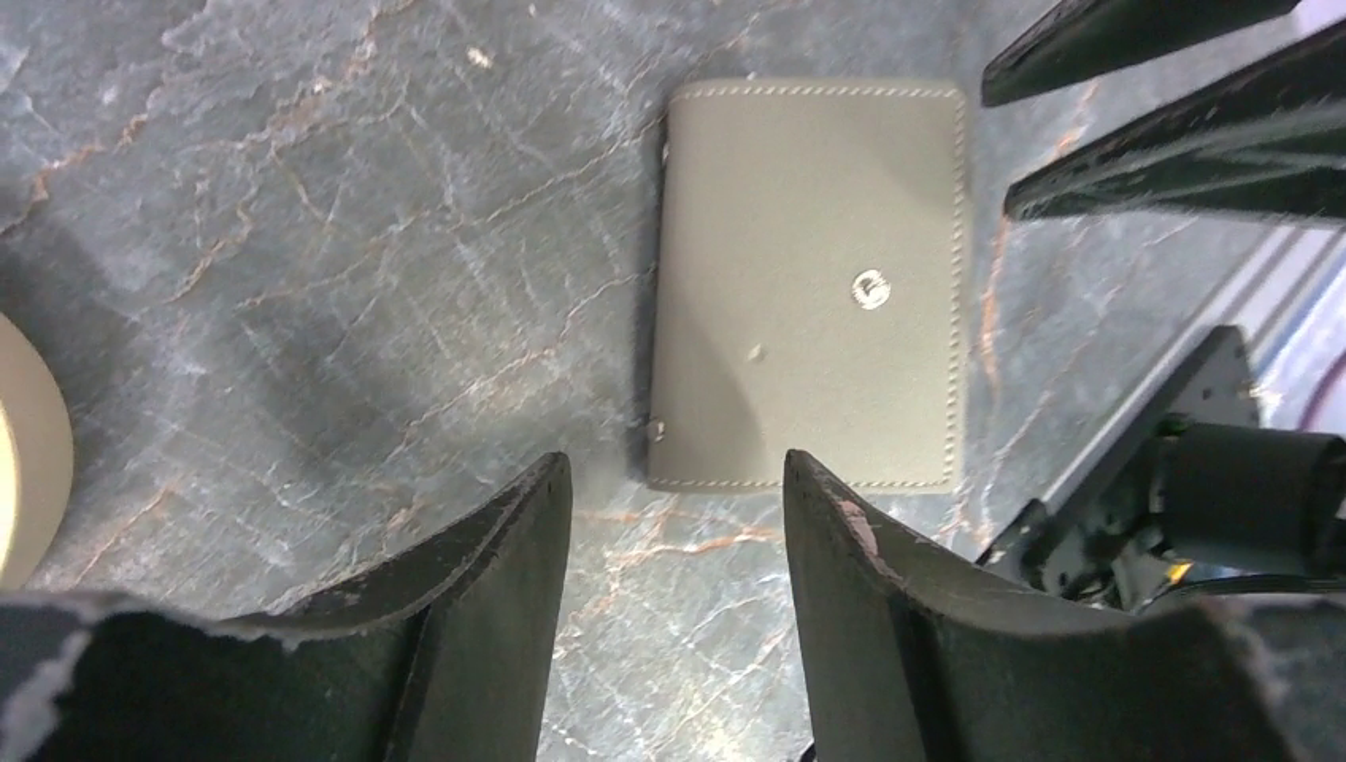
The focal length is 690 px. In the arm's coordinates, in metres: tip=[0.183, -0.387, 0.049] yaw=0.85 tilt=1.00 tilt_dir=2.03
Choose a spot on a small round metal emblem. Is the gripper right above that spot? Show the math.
Small round metal emblem: at (869, 286)
Where the gripper would land: (604, 455)
Offset right in the image ≈ 0.053 m
Offset up in the image ≈ 0.043 m
Image right, in the arm's axes = (cos(yaw), sin(yaw)) = (cos(0.85), sin(0.85)) = (0.660, 0.751)
Image up, in the arm's axes = (-sin(yaw), cos(yaw)) = (-0.751, 0.660)
Move = offset right * image right + offset up * image up = 0.053 * (0.660, 0.751) + 0.043 * (-0.751, 0.660) = (0.003, 0.068) m
Goal = tip + move = (0.183, -0.387) + (0.003, 0.068) = (0.186, -0.319) m
Length of the move = sqrt(0.003^2 + 0.068^2) = 0.068 m
Lined up (within 0.02 m)? 0.068 >= 0.02, so no
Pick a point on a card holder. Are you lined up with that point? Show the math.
Card holder: at (810, 286)
Where the gripper would land: (604, 455)
Offset right in the image ≈ 0.041 m
Offset up in the image ≈ 0.043 m
Image right, in the arm's axes = (cos(yaw), sin(yaw)) = (cos(0.85), sin(0.85)) = (0.660, 0.751)
Image up, in the arm's axes = (-sin(yaw), cos(yaw)) = (-0.751, 0.660)
Move = offset right * image right + offset up * image up = 0.041 * (0.660, 0.751) + 0.043 * (-0.751, 0.660) = (-0.005, 0.059) m
Goal = tip + move = (0.183, -0.387) + (-0.005, 0.059) = (0.178, -0.328) m
Length of the move = sqrt((-0.005)^2 + 0.059^2) = 0.059 m
Lined up (within 0.02 m)? 0.059 >= 0.02, so no
